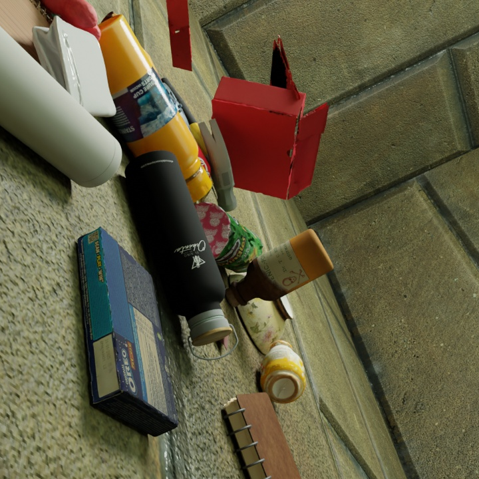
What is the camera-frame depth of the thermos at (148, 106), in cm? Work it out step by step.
Edges: (99, 23), (206, 195)
Physical size across the line of sight ≈ 24.4 cm
Size in the image = √((206 − 99)² + (195 − 23)²) = 203 px
Focal length ≈ 610 px
Distance = focal length × physical size / size in the image = 610 × 24.4 / 203 = 73.3 cm
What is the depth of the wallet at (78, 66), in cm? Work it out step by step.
Edges: (32, 30), (115, 113)
Physical size across the line of sight ≈ 10.8 cm
Size in the image = √((115 − 32)² + (113 − 30)²) = 117 px
Distance = focal length × physical size / size in the image = 610 × 10.8 / 117 = 56.3 cm
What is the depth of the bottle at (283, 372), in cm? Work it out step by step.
Edges: (283, 340), (283, 403)
Physical size across the line of sight ≈ 9.0 cm
Size in the image = 403 − 340 = 63 px
Distance = focal length × physical size / size in the image = 610 × 9.0 / 63 = 87.1 cm
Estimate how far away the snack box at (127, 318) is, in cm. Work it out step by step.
Edges: (103, 229), (136, 430)
Physical size across the line of sight ≈ 15.7 cm
Size in the image = √((136 − 103)² + (430 − 229)²) = 204 px
Distance = focal length × physical size / size in the image = 610 × 15.7 / 204 = 46.9 cm
